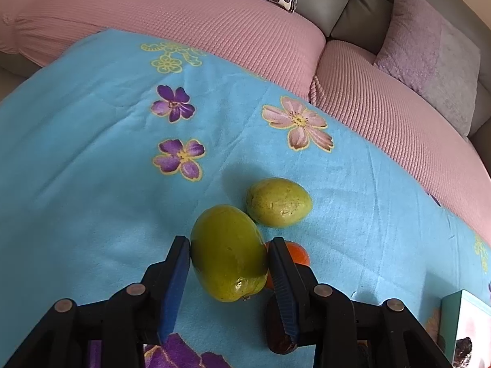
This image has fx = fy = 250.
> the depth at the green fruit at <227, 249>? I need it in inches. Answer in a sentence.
From the lens, the green fruit at <227, 249> is about 4.4 inches away.
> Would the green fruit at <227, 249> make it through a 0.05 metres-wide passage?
yes
